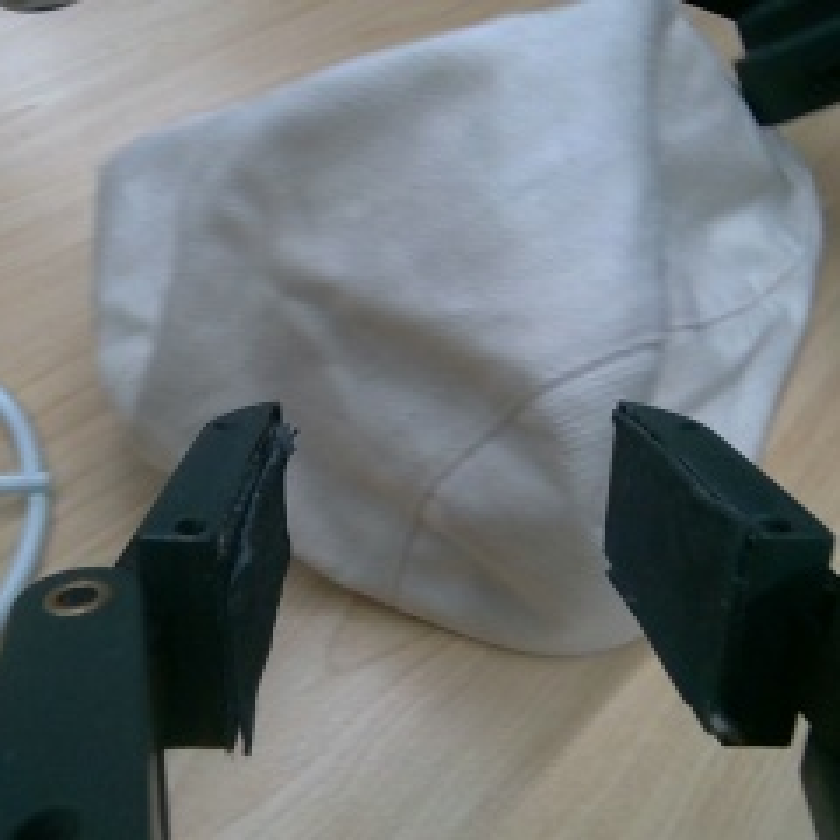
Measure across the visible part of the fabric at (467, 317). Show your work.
Real span: about 14.3 cm
Edge pixels: (392, 50), (562, 653)
Span in pixels = sqrt((562 - 392)^2 + (653 - 50)^2) = 627 px
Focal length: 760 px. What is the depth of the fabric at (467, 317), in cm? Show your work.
Depth = focal length * real span / span in pixels = 760 * 14.3 / 627 = 17.3 cm
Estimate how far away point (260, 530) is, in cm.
8.7
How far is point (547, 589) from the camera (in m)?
0.168
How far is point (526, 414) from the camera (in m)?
0.153
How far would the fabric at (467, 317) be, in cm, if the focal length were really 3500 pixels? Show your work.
Depth = focal length * real span / span in pixels = 3500 * 14.3 / 627 = 79.8 cm
